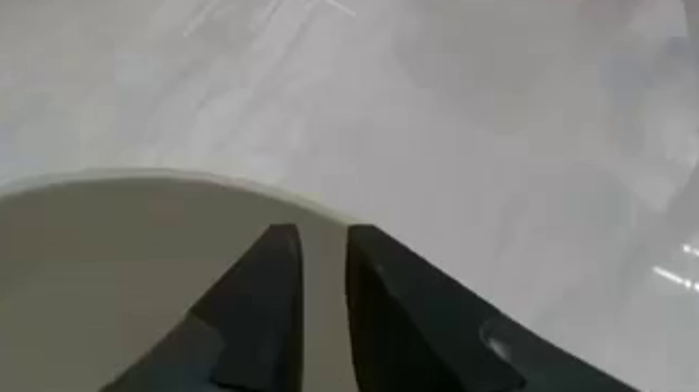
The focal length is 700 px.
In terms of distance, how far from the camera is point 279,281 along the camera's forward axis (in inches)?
3.34

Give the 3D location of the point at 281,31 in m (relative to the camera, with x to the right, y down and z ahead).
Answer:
(-0.036, -0.086, 0.357)

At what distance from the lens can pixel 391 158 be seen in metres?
0.325

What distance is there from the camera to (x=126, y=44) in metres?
0.307

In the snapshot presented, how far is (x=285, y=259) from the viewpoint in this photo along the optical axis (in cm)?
9.3

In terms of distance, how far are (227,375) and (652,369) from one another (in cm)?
27.8

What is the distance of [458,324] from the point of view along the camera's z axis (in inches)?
2.98

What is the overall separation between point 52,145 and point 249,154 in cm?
8.0

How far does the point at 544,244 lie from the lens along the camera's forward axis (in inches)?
12.90

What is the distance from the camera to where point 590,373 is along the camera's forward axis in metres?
0.068

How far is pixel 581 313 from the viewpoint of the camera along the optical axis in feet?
1.009

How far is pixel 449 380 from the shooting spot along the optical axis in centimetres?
6.6

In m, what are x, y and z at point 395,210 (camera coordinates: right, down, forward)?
(0.019, 0.005, 0.305)

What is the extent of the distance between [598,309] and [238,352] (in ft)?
0.897

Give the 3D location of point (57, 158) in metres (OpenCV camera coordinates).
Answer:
(-0.110, -0.014, 0.251)
